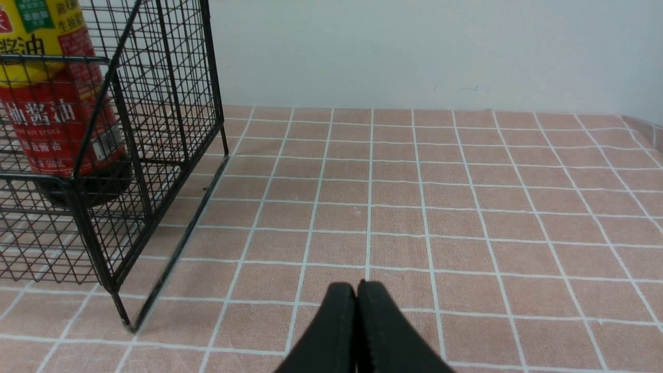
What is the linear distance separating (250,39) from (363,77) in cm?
14.7

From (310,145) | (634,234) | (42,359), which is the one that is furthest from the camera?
(310,145)

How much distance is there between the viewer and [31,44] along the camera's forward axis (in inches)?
11.55

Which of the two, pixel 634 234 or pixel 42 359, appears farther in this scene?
pixel 634 234

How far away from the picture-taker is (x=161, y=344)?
0.306 meters

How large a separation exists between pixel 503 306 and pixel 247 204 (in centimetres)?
23.9

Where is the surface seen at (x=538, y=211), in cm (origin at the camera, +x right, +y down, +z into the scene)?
(17.8, 1.4, 42.6)

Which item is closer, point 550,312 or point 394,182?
point 550,312

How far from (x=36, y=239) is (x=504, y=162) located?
0.438 metres

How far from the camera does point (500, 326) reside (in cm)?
31.6

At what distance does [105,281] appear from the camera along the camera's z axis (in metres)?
0.290

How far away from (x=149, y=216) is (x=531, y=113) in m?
0.475

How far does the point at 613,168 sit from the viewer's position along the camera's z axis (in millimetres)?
487

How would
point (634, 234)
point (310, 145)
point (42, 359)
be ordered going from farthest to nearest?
1. point (310, 145)
2. point (634, 234)
3. point (42, 359)

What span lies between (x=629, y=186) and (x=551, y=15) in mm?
213

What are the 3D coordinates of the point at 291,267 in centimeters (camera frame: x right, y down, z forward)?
(-3.9, 5.7, 36.7)

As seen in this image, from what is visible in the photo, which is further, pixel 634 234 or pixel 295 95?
pixel 295 95

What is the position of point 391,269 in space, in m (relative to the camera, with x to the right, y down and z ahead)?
(0.039, 0.058, 0.363)

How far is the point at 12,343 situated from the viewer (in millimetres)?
307

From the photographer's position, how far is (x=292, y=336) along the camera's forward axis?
0.310m

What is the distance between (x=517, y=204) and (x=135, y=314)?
1.088 ft

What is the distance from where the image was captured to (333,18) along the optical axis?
0.555 metres

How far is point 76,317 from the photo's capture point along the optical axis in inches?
12.83
